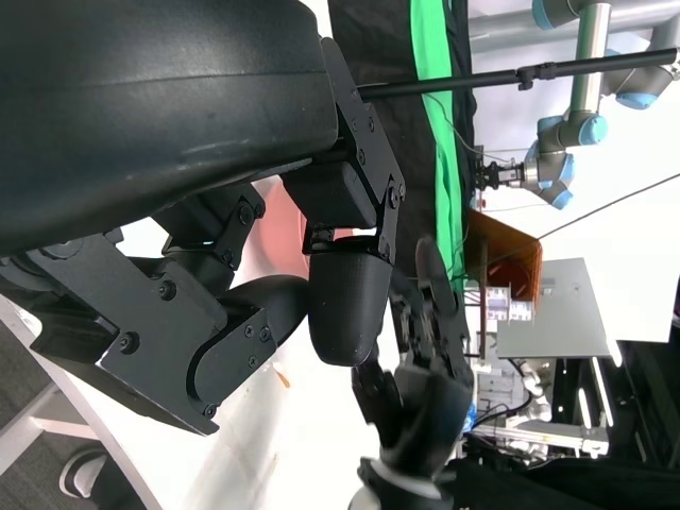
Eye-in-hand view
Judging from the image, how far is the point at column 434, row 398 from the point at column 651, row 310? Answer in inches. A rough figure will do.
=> 99
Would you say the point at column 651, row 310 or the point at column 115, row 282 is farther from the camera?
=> point at column 651, row 310
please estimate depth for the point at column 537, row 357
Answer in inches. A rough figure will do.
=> 55
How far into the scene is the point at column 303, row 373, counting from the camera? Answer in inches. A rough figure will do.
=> 19
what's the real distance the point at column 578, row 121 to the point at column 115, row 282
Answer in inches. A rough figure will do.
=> 51
